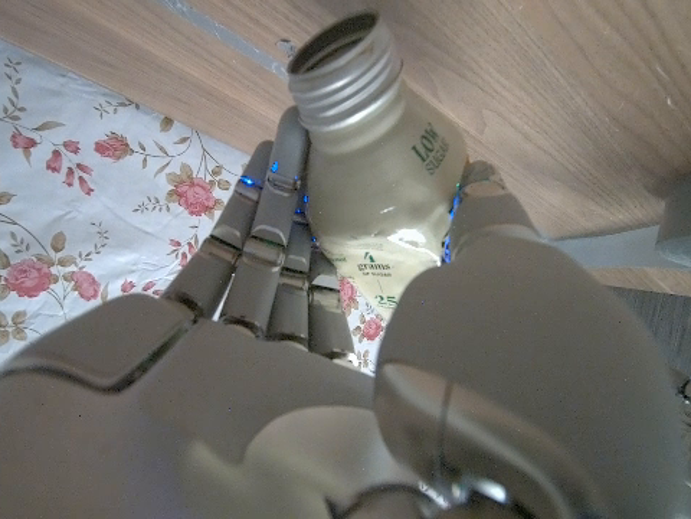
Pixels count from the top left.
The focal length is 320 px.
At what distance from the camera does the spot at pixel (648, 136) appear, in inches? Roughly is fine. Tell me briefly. The spot at pixel (648, 136) appears at a camera distance of 10 inches.
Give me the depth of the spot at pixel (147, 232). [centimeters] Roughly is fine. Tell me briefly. The estimated depth of the spot at pixel (147, 232) from the camera is 44 centimeters.
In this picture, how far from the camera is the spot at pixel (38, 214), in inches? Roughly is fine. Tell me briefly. From the viewpoint of this photo, the spot at pixel (38, 214) is 14 inches away.
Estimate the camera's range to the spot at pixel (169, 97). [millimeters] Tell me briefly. The distance between the lens and the spot at pixel (169, 97) is 370 millimeters.
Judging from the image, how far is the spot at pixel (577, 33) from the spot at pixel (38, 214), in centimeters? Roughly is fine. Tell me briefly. The distance from the spot at pixel (577, 33) to the spot at pixel (38, 214) is 55 centimeters.
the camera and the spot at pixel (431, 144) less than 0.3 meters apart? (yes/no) Yes
